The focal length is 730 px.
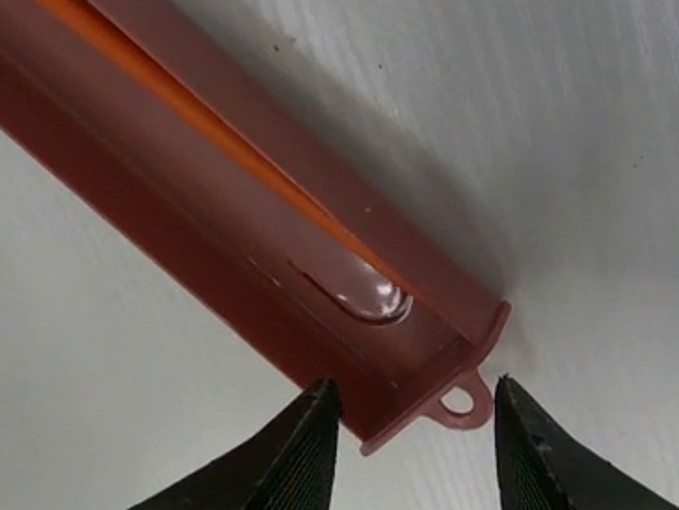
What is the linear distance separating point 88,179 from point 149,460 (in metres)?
0.115

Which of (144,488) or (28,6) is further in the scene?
(144,488)

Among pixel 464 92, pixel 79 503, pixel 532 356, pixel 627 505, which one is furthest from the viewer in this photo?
pixel 79 503

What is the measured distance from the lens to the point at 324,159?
6.67 inches

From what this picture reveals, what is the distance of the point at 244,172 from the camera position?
0.183 meters

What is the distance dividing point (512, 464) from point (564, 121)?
72 millimetres

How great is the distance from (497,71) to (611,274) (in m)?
0.051

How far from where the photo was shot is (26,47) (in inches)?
7.64

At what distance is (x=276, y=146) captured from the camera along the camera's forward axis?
16.5 cm

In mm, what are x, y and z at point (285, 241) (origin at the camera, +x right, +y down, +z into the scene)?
(-13, -3, 187)

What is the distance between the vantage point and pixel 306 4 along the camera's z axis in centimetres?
15.9

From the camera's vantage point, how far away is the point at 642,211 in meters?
0.148

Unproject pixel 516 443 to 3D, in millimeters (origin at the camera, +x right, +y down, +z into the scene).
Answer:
(27, 29, 109)

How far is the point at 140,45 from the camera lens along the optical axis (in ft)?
0.539

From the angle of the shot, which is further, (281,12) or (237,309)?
(237,309)

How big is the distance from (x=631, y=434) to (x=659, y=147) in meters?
0.075

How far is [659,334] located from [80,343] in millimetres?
178

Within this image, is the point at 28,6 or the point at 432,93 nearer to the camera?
the point at 432,93

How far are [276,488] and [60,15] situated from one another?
13.1cm

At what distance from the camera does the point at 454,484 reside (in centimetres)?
20.7

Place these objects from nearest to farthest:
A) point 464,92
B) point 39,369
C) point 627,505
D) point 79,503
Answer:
point 627,505 < point 464,92 < point 39,369 < point 79,503

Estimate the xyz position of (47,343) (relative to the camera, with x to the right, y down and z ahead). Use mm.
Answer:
(-95, 29, 252)

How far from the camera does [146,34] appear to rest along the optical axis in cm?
16.5
